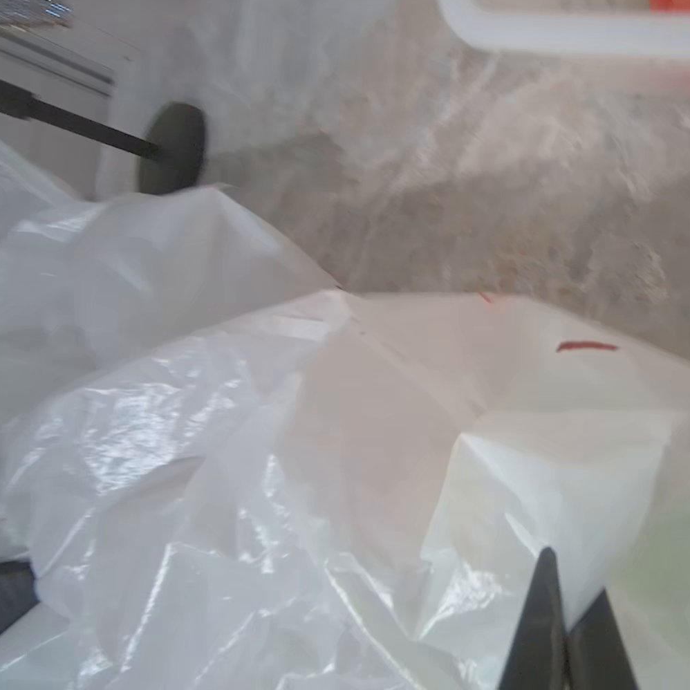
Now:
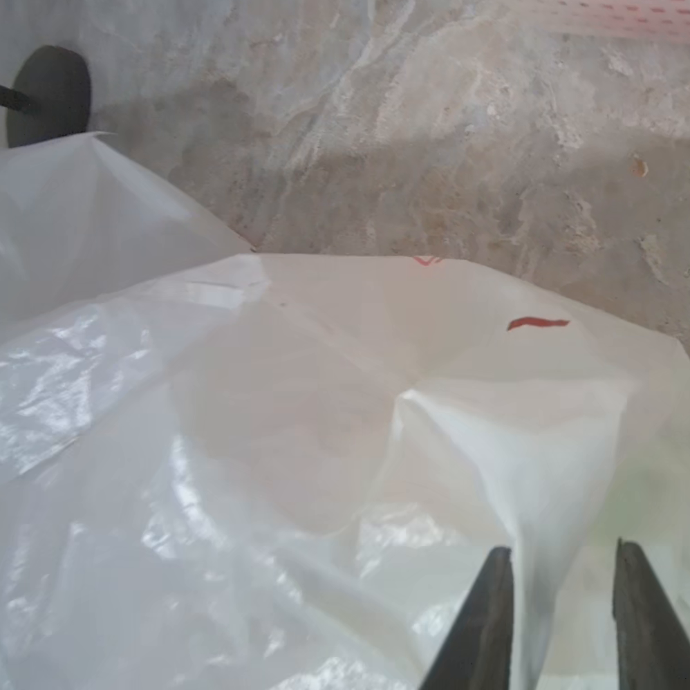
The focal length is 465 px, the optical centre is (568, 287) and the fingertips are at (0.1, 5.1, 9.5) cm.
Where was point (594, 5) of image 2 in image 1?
[669, 73]
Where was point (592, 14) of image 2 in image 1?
[666, 80]
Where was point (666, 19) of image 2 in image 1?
out of view
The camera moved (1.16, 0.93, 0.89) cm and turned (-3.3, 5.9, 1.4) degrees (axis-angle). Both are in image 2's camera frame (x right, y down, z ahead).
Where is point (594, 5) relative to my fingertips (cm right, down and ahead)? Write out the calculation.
Same point in image 1: (669, 73)
Lens distortion: small, but non-square pixels can throw off triangulation
Depth by eye ≈ 19.6 cm
Right of the camera ≈ 1.1 cm
Down from the camera ≈ -11.1 cm
Offset = (right, down, depth) - fingertips = (1.1, -11.1, 19.6) - (0.1, 5.1, 9.5) = (1.0, -16.2, 10.1) cm
Between the fingers? no
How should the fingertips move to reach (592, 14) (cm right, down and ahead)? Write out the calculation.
Same point in image 1: (666, 80)
Lens distortion: small, but non-square pixels can throw off triangulation
Depth by eye ≈ 21.1 cm
Right of the camera ≈ 1.1 cm
Down from the camera ≈ -11.6 cm
Offset = (right, down, depth) - fingertips = (1.1, -11.6, 21.1) - (0.1, 5.1, 9.5) = (1.0, -16.7, 11.6) cm
Between the fingers? no
